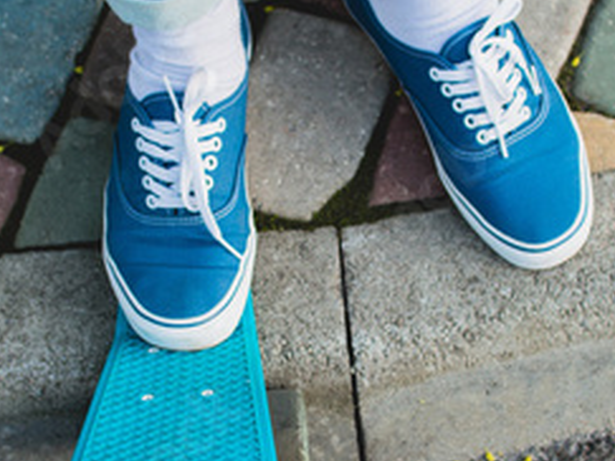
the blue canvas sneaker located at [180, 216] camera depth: 113 centimeters
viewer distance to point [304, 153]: 121 centimeters
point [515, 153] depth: 114 centimeters
